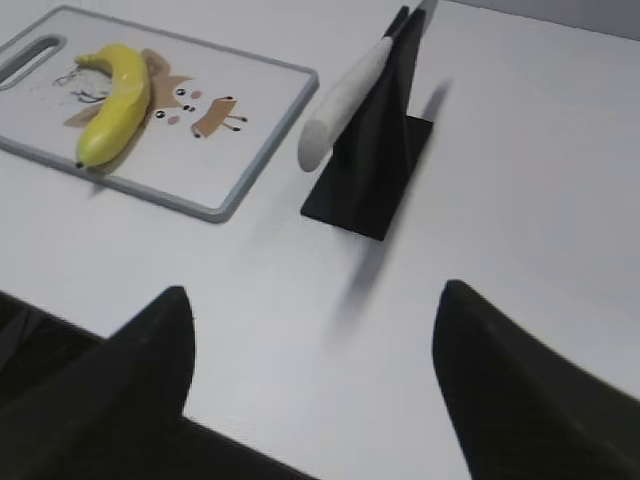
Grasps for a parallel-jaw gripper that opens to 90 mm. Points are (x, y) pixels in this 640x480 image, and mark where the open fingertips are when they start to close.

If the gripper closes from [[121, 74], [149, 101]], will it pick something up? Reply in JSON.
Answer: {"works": false, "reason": "too_narrow"}

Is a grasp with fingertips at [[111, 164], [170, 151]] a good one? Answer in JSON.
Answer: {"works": false, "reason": "finger_hits_object"}

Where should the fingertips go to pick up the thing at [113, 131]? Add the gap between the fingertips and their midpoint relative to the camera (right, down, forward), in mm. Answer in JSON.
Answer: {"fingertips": [[106, 93], [163, 81]], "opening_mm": 59, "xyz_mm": [-197, -142, 521]}

